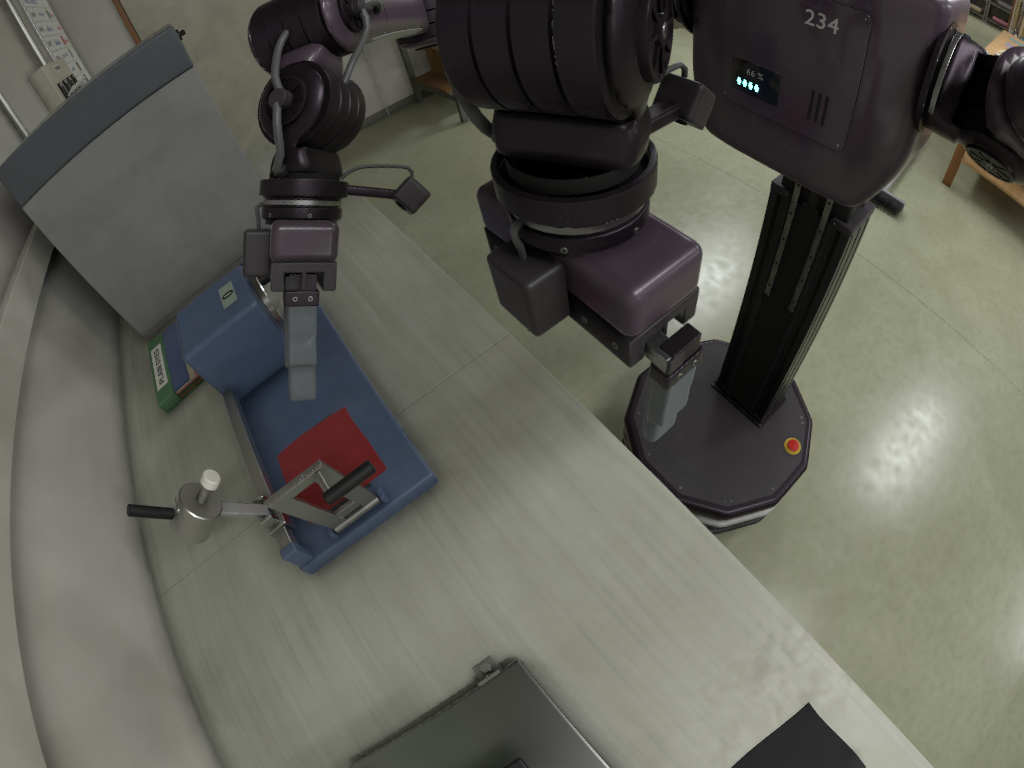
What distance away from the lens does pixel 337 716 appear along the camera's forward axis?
1.539 feet

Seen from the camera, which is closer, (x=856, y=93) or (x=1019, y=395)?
(x=856, y=93)

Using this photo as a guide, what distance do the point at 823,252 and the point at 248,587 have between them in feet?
3.384

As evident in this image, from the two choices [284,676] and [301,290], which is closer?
[301,290]

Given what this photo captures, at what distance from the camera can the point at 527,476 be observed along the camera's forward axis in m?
0.602

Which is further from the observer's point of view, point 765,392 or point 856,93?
point 765,392

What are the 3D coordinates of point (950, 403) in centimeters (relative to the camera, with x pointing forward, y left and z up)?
(127.9, -162.2, -7.2)

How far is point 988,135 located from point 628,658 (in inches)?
24.62

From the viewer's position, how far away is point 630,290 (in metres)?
0.179

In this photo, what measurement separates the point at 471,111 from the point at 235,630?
2.272 ft

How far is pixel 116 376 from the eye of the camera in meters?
0.859

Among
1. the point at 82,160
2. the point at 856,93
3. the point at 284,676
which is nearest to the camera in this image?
the point at 856,93

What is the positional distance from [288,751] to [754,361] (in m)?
1.144

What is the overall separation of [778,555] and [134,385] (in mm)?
1709

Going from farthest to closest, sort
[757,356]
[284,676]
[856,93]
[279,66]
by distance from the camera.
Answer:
1. [757,356]
2. [284,676]
3. [856,93]
4. [279,66]

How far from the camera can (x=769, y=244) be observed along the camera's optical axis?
2.544ft

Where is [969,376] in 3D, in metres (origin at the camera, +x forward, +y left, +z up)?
(1.307, -1.796, 0.029)

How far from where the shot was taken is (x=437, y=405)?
0.681 metres

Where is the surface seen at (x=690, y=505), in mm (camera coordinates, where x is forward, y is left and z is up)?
(1085, -427, -291)

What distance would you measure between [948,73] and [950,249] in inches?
89.26

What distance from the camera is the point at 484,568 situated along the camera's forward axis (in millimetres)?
548

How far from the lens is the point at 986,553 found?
98.5 cm

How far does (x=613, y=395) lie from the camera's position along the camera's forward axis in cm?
156.7
